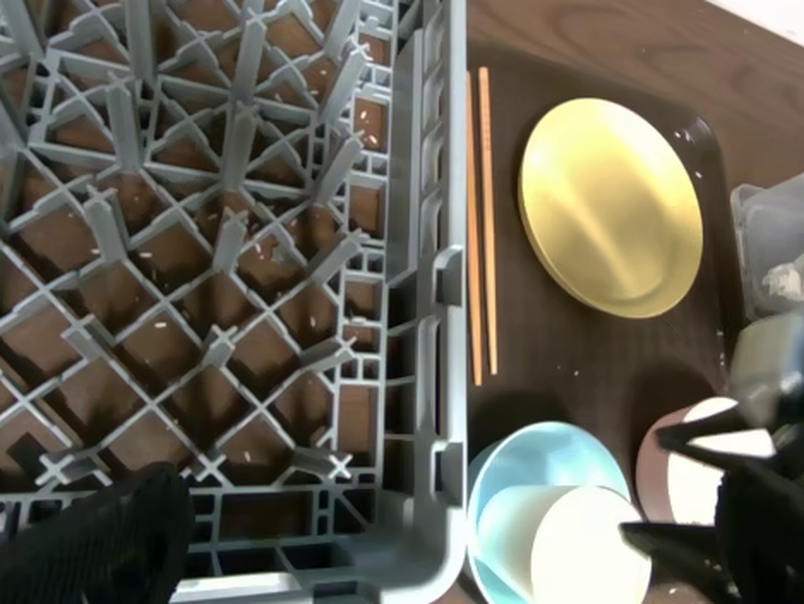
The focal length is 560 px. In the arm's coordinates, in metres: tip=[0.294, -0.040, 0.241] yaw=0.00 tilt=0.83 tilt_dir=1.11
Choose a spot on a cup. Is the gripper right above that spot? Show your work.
Cup: at (558, 553)
Going straight down, the gripper lands at: (250, 460)
Error right in the picture ≈ 0.143 m
Error up in the picture ≈ -0.042 m
Picture right, in the arm's axes = (cos(yaw), sin(yaw)) = (cos(0.00), sin(0.00)) = (1.000, 0.000)
Picture up, in the arm's axes = (-sin(yaw), cos(yaw)) = (0.000, 1.000)
Move = error right × picture right + error up × picture up = 0.143 × (1.000, 0.000) + (-0.042) × (0.000, 1.000) = (0.143, -0.042) m
Target = tip + move = (0.294, -0.040) + (0.143, -0.042) = (0.437, -0.082) m
Length of the move = √(0.143² + (-0.042)²) = 0.149 m
Lined up (within 0.02 m)? 0.149 ≥ 0.02, so no
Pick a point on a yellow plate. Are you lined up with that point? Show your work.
Yellow plate: at (611, 215)
Going straight down, the gripper lands at: (250, 460)
Error right in the picture ≈ 0.266 m
Error up in the picture ≈ 0.197 m
Picture right, in the arm's axes = (cos(yaw), sin(yaw)) = (cos(0.00), sin(0.00)) = (1.000, 0.000)
Picture up, in the arm's axes = (-sin(yaw), cos(yaw)) = (0.000, 1.000)
Move = error right × picture right + error up × picture up = 0.266 × (1.000, 0.000) + 0.197 × (0.000, 1.000) = (0.266, 0.197) m
Target = tip + move = (0.294, -0.040) + (0.266, 0.197) = (0.560, 0.157) m
Length of the move = √(0.266² + 0.197²) = 0.331 m
Lined up (within 0.02 m)? 0.331 ≥ 0.02, so no
